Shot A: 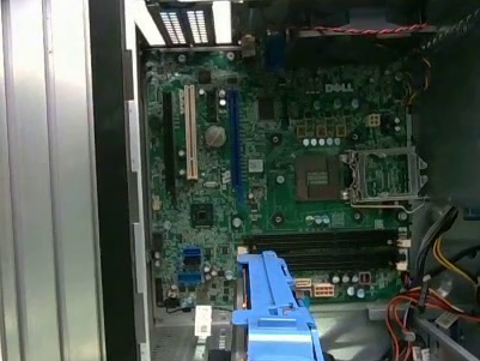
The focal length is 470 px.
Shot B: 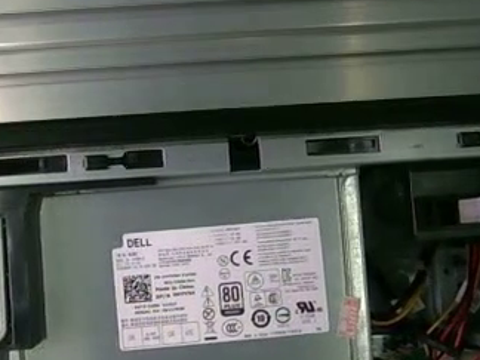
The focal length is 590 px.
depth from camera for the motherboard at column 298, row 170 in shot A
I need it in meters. 0.443 meters
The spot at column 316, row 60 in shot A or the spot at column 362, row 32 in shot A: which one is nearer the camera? the spot at column 362, row 32 in shot A
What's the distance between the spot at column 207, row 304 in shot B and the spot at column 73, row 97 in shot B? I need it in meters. 0.208 meters
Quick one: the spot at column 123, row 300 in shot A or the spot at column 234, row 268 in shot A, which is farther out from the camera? the spot at column 234, row 268 in shot A
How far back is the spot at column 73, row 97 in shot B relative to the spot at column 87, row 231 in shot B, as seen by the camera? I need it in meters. 0.162 meters
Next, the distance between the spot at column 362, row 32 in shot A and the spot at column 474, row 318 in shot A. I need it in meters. 0.269 meters
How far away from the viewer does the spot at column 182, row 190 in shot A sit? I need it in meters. 0.444 meters
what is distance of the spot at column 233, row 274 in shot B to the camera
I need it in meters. 0.216 meters
